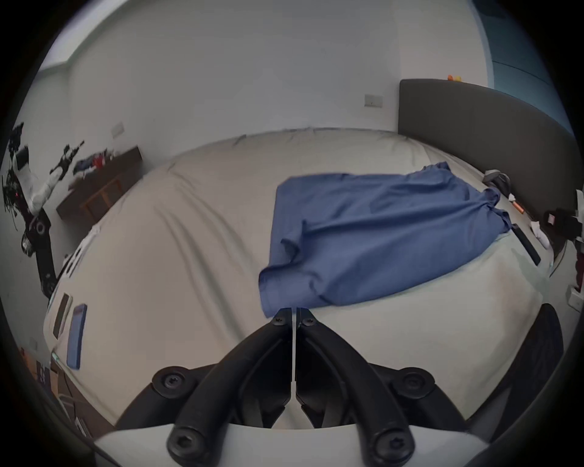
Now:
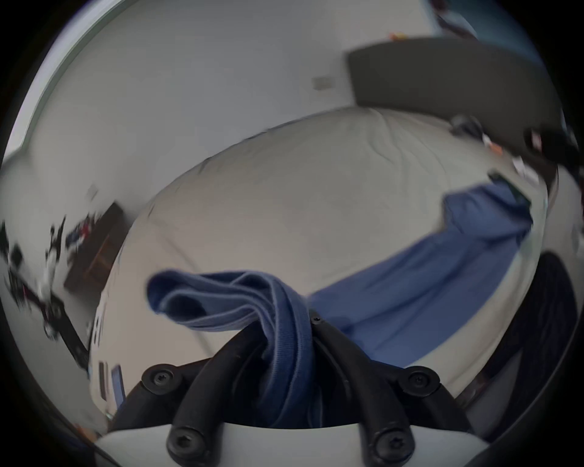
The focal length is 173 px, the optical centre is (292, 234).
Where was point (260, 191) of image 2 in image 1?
[305, 173]
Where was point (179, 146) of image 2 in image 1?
[220, 114]
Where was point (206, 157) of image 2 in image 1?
[243, 134]
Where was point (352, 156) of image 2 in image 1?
[398, 171]
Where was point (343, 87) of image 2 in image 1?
[390, 112]
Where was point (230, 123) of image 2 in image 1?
[276, 109]
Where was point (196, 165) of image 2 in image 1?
[230, 138]
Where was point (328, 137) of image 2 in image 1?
[373, 150]
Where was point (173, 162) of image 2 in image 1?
[208, 127]
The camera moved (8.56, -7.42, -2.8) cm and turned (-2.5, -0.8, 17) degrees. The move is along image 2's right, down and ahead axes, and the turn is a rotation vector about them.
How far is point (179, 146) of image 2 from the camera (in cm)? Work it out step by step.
Match in image 1: (220, 114)
Lens distortion: too large to triangulate
Depth ≈ 97.9 cm
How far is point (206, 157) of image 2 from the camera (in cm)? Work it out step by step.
Match in image 1: (243, 134)
Lens distortion: too large to triangulate
Depth ≈ 111.0 cm
